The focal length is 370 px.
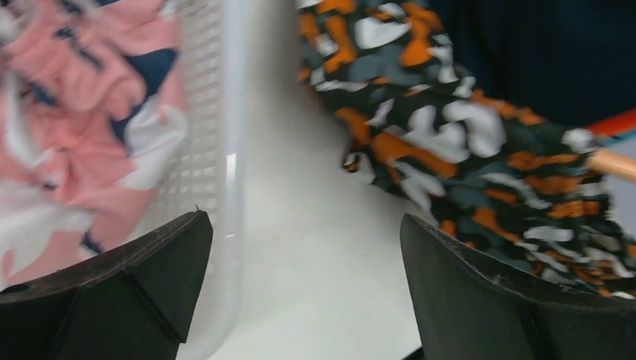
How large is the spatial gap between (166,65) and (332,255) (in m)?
0.259

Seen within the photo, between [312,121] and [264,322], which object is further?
[312,121]

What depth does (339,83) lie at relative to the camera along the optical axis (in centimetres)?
27.8

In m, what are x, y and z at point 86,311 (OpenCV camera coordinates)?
(-0.045, 0.025, 0.071)

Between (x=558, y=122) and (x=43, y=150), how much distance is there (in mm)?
462

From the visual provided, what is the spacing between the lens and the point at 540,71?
1.288 ft

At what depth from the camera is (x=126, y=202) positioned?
22.8 centimetres

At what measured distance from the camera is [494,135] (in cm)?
22.0

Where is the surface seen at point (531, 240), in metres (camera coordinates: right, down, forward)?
(0.150, 0.043, 0.260)

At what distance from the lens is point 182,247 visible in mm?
119

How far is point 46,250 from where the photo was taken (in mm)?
223

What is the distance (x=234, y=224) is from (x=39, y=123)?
13.2 centimetres

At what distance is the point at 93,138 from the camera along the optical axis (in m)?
0.239

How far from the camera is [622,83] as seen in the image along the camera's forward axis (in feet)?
1.127

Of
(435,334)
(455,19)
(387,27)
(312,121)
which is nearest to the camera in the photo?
(435,334)

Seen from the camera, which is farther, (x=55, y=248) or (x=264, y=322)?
(x=264, y=322)

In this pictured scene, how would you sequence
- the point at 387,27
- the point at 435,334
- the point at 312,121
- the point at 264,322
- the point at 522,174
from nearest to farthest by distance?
the point at 435,334 < the point at 522,174 < the point at 387,27 < the point at 264,322 < the point at 312,121

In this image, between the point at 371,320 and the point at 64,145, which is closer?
the point at 64,145

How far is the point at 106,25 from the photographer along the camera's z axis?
0.240m

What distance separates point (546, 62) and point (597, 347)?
42.2cm

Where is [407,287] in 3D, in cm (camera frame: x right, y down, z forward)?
(11.5, 14.0, 48.1)

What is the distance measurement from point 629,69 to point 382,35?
243 millimetres
